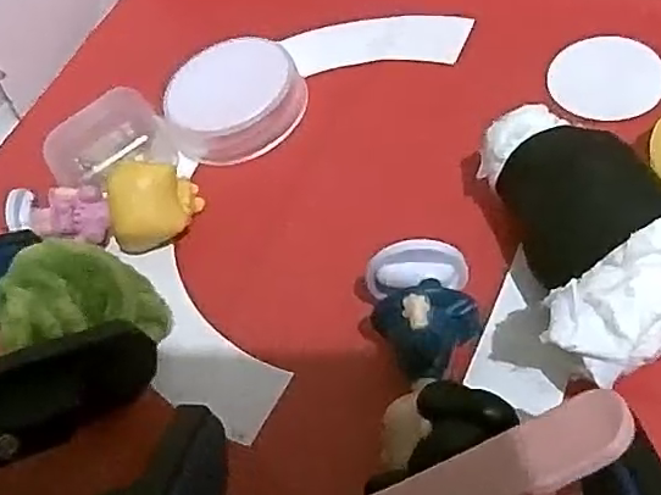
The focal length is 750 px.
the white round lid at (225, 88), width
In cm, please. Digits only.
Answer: 3.7
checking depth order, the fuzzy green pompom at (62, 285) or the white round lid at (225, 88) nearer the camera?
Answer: fuzzy green pompom
